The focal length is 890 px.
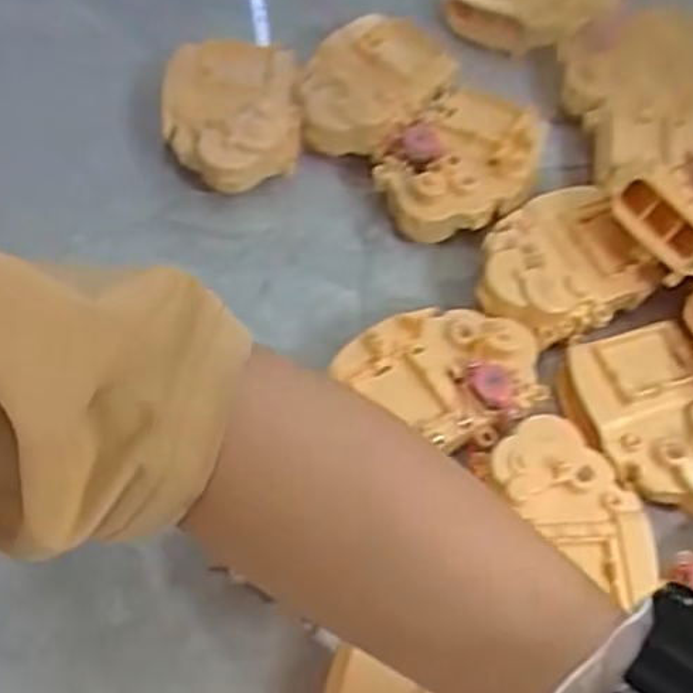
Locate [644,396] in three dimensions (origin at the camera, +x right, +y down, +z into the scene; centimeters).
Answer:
(14.1, 2.4, 41.3)

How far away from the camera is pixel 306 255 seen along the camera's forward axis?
1.581 feet

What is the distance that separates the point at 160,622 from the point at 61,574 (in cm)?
4.9

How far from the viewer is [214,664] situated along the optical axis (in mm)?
367

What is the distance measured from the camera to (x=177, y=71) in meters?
0.51

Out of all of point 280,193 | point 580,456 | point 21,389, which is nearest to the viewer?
point 21,389

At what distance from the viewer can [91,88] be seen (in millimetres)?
606

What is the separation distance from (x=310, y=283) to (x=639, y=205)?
173 millimetres

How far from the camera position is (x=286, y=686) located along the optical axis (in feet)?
1.19

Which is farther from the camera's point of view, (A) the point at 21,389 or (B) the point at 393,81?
(B) the point at 393,81

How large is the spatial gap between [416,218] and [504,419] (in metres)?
0.13

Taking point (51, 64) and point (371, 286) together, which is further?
point (51, 64)

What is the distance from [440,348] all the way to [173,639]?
17.9cm

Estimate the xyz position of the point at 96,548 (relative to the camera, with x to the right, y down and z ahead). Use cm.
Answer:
(-11.0, 8.9, 39.1)

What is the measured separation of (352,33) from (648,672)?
466mm

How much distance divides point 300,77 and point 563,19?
200mm

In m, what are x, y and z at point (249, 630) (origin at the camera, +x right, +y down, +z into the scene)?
(-0.041, 0.122, 0.374)

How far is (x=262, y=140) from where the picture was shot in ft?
1.59

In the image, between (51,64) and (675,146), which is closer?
(675,146)

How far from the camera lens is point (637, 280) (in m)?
0.46

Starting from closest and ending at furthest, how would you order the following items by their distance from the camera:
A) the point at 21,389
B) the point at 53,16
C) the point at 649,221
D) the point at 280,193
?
the point at 21,389, the point at 649,221, the point at 280,193, the point at 53,16

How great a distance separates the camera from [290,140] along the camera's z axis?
1.615 feet

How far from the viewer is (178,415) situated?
219mm
